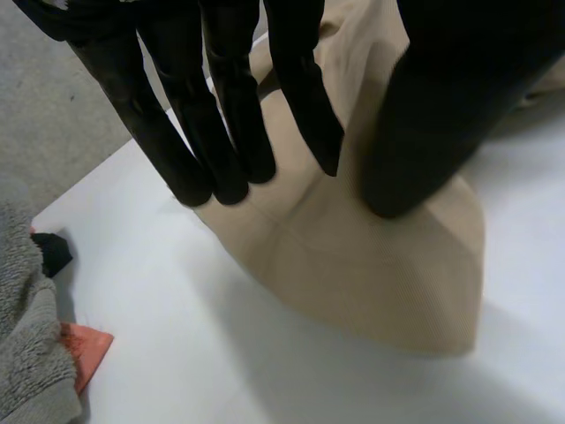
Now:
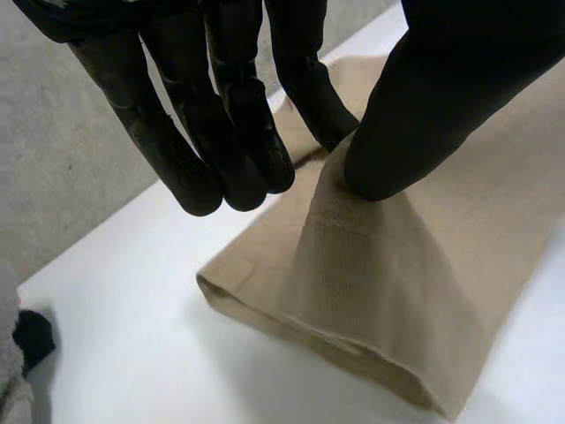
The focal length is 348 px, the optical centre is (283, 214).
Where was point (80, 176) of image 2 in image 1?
[84, 107]
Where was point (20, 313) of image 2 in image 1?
[37, 234]
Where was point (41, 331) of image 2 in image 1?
[58, 246]
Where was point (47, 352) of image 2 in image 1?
[66, 262]
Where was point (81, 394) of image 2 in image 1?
[101, 291]
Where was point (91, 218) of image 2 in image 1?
[98, 152]
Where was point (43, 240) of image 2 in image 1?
[52, 174]
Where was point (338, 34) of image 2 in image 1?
out of view
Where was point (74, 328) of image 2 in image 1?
[89, 241]
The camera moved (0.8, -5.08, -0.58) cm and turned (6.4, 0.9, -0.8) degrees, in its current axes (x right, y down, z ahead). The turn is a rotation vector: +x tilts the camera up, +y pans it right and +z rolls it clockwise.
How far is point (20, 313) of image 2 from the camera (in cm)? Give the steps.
Match in image 1: (37, 234)
Lens distortion: small
Corrected for the turn = (37, 234) rotated by (-6.4, -0.9, 0.8) degrees = (25, 270)
Shift in y = 270 - 313 = -43 px
Pixels from centre = 270 - 214 = 56 px
Depth = (focal length * move down - pixels from centre * move ahead) / shift = (348 * (-5.08) - 56 * (-0.58)) / (-43) = (-1767.84 - (-32.48)) / (-43) = -1735.36 / (-43) = 40.4 cm
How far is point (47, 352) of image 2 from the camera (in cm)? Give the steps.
Match in image 1: (66, 262)
Lens distortion: small
Corrected for the turn = (66, 262) rotated by (-6.4, -0.9, 0.8) degrees = (53, 300)
Shift in y = 300 - 352 = -52 px
Pixels from centre = 300 - 214 = 86 px
Depth = (focal length * move down - pixels from centre * move ahead) / shift = (348 * (-5.08) - 86 * (-0.58)) / (-52) = (-1767.84 - (-49.88)) / (-52) = -1717.96 / (-52) = 33.0 cm
